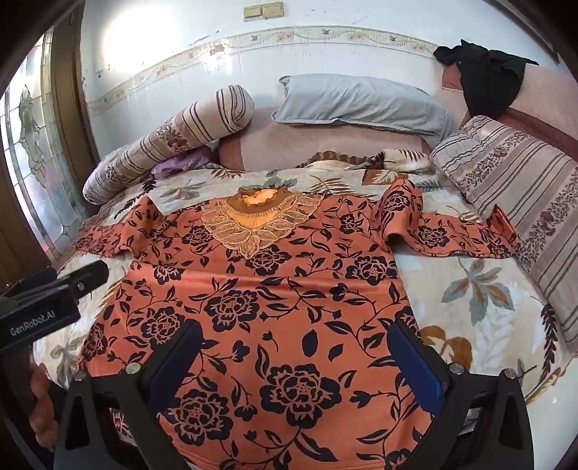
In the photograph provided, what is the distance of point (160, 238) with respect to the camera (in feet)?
1.408

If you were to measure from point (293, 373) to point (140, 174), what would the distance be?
0.833m

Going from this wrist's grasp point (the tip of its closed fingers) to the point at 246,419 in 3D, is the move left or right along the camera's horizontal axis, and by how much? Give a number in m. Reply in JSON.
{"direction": "left", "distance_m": 0.048}

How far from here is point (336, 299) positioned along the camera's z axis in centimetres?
29.1

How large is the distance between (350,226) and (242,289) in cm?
24.0

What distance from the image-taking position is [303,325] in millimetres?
263

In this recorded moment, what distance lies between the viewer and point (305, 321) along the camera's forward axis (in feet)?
0.875

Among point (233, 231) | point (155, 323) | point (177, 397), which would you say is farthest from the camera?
point (233, 231)

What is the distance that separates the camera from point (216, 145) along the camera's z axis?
742 millimetres

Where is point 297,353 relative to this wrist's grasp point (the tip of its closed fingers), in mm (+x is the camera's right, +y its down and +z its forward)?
(5, 75, 104)

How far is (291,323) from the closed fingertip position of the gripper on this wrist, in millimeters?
146

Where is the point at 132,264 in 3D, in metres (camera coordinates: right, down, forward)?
(-0.317, 0.020, 0.356)

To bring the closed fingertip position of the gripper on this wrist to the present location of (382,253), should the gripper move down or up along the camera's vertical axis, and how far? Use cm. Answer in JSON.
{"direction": "up", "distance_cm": 3.8}

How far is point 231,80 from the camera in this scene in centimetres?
74.2

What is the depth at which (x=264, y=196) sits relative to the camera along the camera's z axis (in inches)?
20.14

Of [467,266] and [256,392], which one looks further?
[467,266]

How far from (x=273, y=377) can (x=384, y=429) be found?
0.133 metres

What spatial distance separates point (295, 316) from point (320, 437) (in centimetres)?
15.2

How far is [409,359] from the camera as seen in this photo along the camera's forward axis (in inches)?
3.15

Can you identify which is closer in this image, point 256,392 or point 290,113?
point 256,392

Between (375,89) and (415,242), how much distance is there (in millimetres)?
533

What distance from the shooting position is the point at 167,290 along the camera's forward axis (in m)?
0.322

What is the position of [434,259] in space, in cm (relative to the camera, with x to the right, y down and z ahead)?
(24.8, 0.9, 33.6)

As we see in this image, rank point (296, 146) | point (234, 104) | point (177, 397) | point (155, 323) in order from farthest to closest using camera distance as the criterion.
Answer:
1. point (296, 146)
2. point (234, 104)
3. point (155, 323)
4. point (177, 397)

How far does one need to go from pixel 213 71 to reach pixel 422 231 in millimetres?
1041

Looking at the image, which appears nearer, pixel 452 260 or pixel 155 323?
pixel 155 323

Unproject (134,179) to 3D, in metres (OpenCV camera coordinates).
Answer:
(-0.610, -0.287, 0.665)
